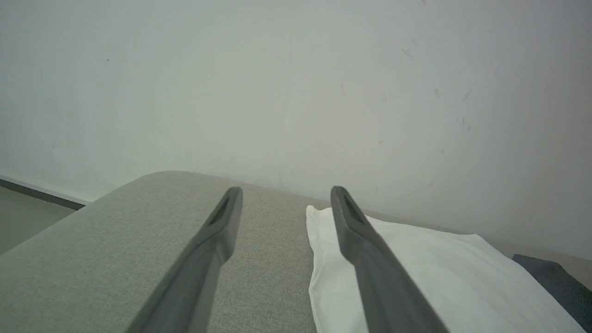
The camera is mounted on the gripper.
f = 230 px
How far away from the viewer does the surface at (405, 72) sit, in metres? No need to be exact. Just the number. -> 0.48
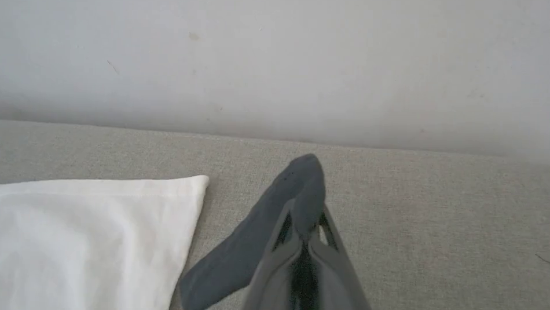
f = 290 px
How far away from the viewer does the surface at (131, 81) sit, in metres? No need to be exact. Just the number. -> 0.39
